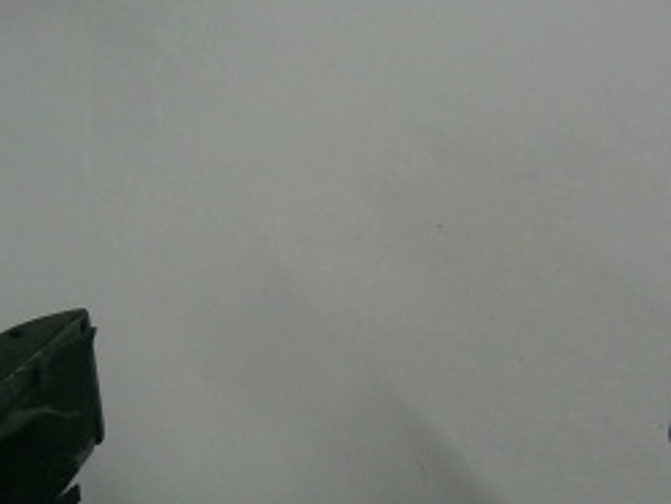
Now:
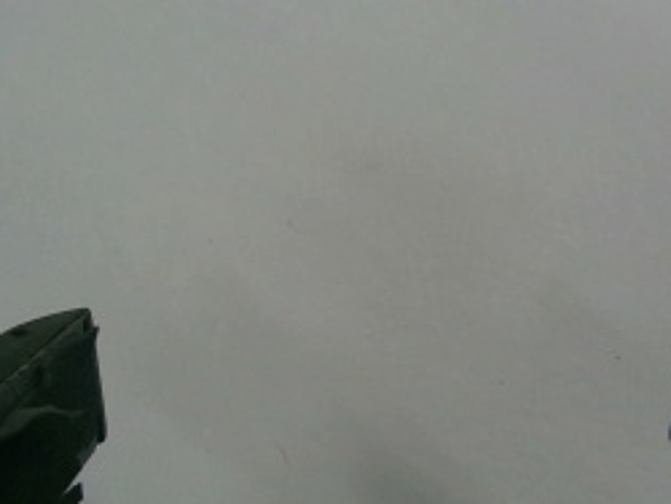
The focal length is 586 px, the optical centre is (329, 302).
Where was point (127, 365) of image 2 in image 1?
[270, 355]
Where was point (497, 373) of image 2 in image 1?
[658, 413]
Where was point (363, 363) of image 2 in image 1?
[512, 383]
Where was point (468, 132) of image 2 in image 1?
[641, 142]
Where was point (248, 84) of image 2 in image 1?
[404, 70]
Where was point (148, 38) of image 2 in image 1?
[303, 14]
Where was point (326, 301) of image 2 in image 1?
[476, 312]
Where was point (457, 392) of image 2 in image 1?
[612, 428]
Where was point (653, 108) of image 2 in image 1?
out of view
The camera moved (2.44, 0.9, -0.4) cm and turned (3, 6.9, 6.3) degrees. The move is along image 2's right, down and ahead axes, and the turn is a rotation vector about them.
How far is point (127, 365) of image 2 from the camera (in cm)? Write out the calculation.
Same point in image 1: (270, 355)
Lens distortion: small
Corrected for the turn = (270, 355) rotated by (-3, -6.9, -6.3) degrees = (205, 398)
Disparity in x = 205 − 127 = 78 px
Pixels from centre = 205 − 329 = -124 px
Depth = (focal length × move right − pixels from centre × move ahead) ÷ disparity = (586 × 2.44 − (-124) × (-0.4)) ÷ 78 = (1429.84 − 49.6) ÷ 78 = 1380.24 ÷ 78 = 17.7 cm
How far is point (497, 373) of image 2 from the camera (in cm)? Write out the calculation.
Same point in image 1: (658, 413)
Lens distortion: small
Corrected for the turn = (658, 413) rotated by (-3, -6.9, -6.3) degrees = (584, 406)
Disparity in x = 584 − 497 = 87 px
Pixels from centre = 584 − 329 = 255 px
Depth = (focal length × move right − pixels from centre × move ahead) ÷ disparity = (586 × 2.44 − 255 × (-0.4)) ÷ 87 = (1429.84 − (-102)) ÷ 87 = 1531.84 ÷ 87 = 17.6 cm
